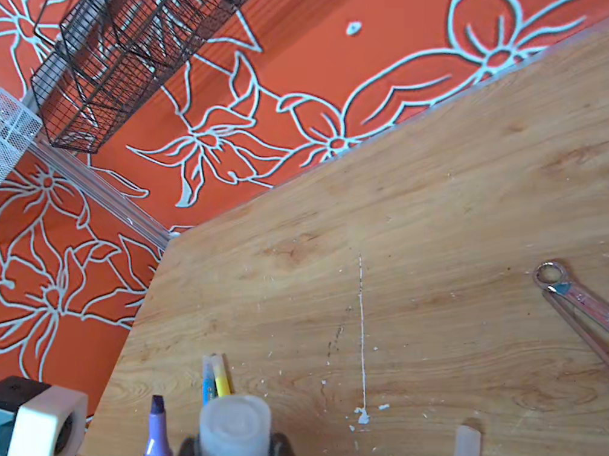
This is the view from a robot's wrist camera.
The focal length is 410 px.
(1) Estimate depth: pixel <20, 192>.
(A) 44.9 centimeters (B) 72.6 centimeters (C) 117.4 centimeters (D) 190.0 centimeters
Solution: (B)
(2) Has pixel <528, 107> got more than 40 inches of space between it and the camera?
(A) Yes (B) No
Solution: (B)
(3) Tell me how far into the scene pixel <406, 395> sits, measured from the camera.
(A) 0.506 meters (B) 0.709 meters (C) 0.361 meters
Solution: (C)
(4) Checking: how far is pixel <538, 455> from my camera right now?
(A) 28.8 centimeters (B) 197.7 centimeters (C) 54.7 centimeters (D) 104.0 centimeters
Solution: (A)
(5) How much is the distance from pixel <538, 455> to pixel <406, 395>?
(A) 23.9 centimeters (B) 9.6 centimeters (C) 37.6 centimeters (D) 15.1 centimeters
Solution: (B)
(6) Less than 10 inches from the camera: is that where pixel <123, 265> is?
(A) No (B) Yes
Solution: (A)
